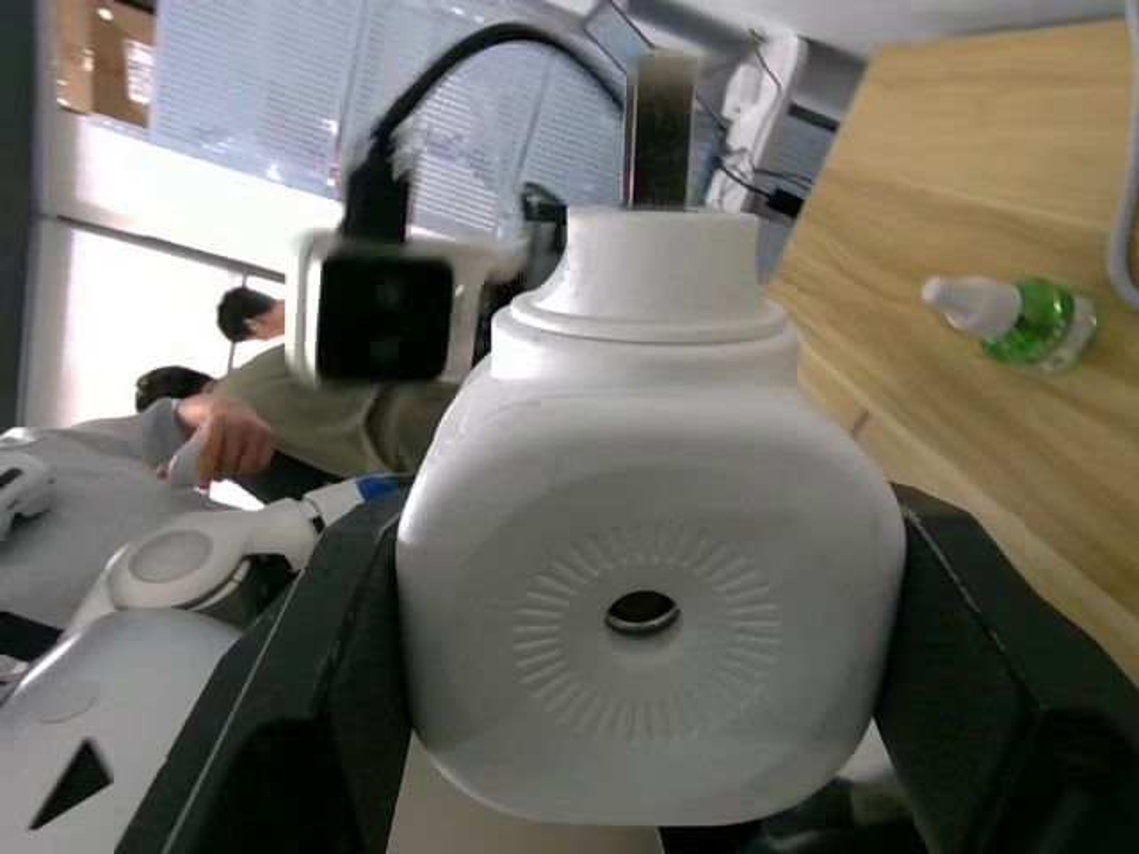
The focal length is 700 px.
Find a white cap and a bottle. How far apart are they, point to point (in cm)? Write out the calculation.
White cap: pixel (983, 306), depth ≈ 34.2 cm
Bottle: pixel (1029, 321), depth ≈ 34.3 cm
Offset in the image plane ≈ 2.5 cm
Depth offset = 34.3 − 34.2 = 0.1 cm
Total distance = √(offset in the image plane² + depth offset²) = √(2.5² + 0.1²) = 2.5 cm
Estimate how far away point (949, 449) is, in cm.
42.0
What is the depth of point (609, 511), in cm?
7.2
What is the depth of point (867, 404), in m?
0.51
